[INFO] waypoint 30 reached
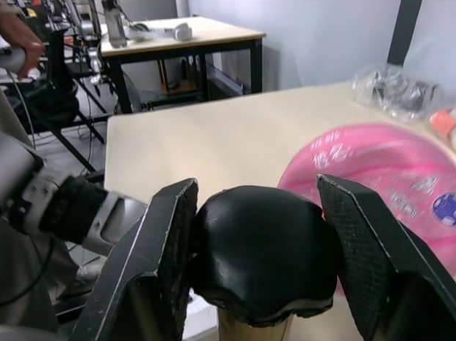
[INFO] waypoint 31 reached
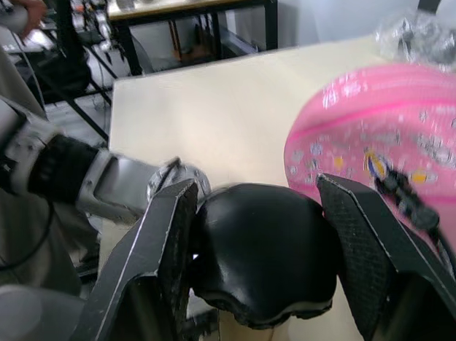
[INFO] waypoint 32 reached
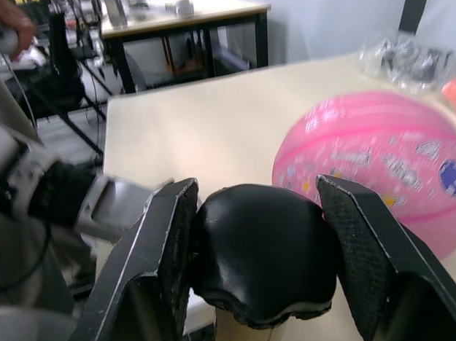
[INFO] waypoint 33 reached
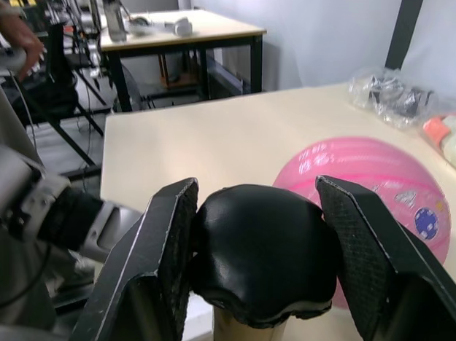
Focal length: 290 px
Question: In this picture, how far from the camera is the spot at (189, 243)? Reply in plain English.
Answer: The z-distance from the camera to the spot at (189, 243) is 3.2 inches.

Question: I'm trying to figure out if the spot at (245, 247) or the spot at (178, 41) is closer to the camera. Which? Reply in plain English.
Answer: Of the spot at (245, 247) and the spot at (178, 41), the lower depth value goes to the spot at (245, 247).

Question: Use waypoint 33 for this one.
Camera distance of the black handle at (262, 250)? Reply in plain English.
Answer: The range from the camera to the black handle at (262, 250) is 2.8 inches.

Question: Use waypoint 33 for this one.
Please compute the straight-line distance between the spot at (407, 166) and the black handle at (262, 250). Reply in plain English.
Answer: The direct distance between the spot at (407, 166) and the black handle at (262, 250) works out to 9.2 inches.

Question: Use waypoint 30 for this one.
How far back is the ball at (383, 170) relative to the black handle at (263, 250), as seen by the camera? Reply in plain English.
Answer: The depth gap between the black handle at (263, 250) and the farther ball at (383, 170) is 6.2 inches.

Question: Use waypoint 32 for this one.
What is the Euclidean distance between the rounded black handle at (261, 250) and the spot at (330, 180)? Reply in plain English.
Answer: Measured point to point, the rounded black handle at (261, 250) and the spot at (330, 180) are 1.3 inches apart.

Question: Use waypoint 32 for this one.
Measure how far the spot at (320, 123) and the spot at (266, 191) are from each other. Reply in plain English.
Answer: Between the spot at (320, 123) and the spot at (266, 191), the distance is 6.9 inches.

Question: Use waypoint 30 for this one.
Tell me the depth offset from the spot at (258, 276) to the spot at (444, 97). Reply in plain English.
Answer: Taking the spot at (258, 276) as the reference, the spot at (444, 97) is farther away by 21.8 inches.

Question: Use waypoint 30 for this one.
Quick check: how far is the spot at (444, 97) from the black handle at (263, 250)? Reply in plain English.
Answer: The Euclidean distance from the spot at (444, 97) to the black handle at (263, 250) measures 29.4 inches.

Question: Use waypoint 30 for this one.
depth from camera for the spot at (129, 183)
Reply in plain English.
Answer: The depth at the spot at (129, 183) is 19.2 inches.

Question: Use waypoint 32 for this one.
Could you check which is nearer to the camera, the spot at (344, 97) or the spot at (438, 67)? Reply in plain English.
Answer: Of the two, the spot at (344, 97) and the spot at (438, 67), the one nearest the camera is the spot at (344, 97).

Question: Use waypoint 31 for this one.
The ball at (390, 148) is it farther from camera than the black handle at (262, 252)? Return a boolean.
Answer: true

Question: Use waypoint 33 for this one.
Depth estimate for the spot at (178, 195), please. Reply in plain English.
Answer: The distance between the lens and the spot at (178, 195) is 3.0 inches.

